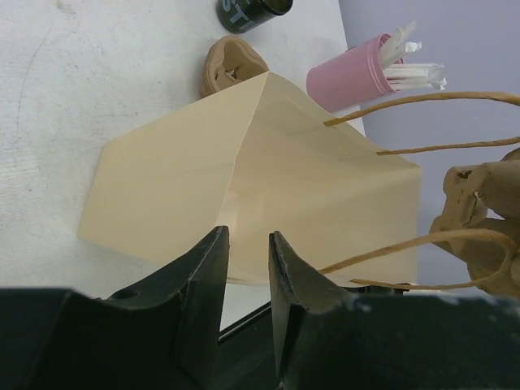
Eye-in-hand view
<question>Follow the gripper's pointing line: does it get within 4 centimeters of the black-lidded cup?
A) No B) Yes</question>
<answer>A</answer>
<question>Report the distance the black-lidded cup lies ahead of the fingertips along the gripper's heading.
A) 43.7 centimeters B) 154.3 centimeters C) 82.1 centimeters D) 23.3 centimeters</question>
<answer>A</answer>
